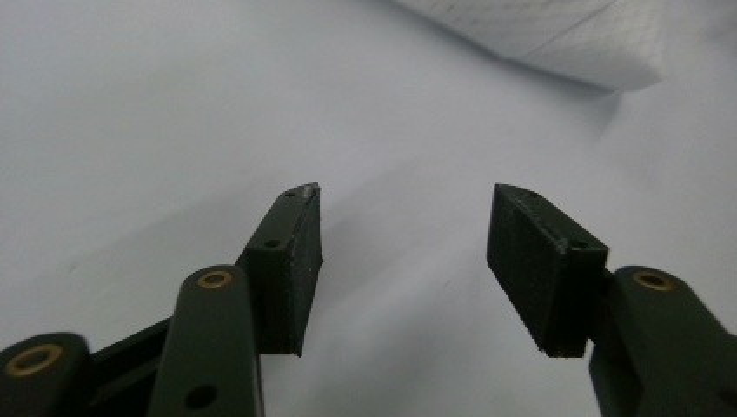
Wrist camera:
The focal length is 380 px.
Is it the spot at pixel <558, 39> or the spot at <9, 284> that's closer to the camera?
The spot at <9, 284>.
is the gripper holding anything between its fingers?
no, there's just empty space between them.
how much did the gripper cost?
i can't tell its price from a photo.
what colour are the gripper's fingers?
black
